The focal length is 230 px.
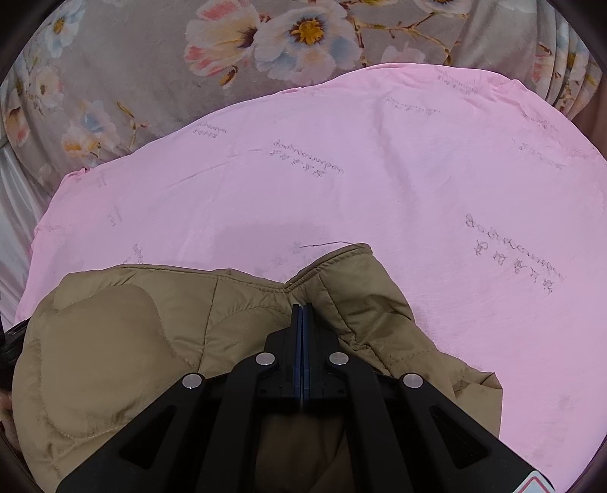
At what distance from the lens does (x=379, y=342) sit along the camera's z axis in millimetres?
105

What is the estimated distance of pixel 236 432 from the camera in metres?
0.046

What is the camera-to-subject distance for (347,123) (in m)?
0.272

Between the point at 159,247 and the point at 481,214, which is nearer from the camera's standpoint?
the point at 481,214

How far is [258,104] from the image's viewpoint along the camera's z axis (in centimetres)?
37.0

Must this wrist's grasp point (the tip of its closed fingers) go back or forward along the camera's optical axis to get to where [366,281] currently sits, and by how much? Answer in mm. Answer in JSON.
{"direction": "back", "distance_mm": 20}

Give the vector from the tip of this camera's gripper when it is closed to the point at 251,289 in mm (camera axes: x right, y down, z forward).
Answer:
(-36, -13, 23)

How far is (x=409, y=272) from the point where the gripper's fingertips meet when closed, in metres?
0.067

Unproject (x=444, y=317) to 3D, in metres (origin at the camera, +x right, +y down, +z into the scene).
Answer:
(0.076, 0.034, 0.109)

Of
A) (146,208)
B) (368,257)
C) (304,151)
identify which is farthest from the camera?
(146,208)

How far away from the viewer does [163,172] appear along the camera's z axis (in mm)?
330

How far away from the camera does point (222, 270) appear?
167 mm

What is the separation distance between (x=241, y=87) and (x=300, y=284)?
0.493 metres

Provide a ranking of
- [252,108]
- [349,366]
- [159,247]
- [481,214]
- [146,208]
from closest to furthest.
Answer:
[349,366]
[481,214]
[159,247]
[146,208]
[252,108]

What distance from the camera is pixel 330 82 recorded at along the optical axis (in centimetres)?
39.3

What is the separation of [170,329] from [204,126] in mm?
381

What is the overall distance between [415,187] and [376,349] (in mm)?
139

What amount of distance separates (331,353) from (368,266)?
0.047 meters

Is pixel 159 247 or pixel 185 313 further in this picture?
pixel 159 247

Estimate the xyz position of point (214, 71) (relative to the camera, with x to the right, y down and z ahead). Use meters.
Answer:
(-0.192, -0.389, 0.357)

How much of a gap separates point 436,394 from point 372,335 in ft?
0.171

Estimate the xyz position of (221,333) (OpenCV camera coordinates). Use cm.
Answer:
(-5.3, 5.0, 13.7)

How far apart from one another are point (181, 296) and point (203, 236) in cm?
6.8

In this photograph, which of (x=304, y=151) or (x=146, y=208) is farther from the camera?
(x=146, y=208)

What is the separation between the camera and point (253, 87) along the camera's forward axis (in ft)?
1.353

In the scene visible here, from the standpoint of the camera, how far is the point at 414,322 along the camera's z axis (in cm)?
10.6

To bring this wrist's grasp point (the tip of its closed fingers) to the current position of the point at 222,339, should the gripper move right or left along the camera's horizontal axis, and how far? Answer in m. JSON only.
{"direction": "left", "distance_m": 0.053}
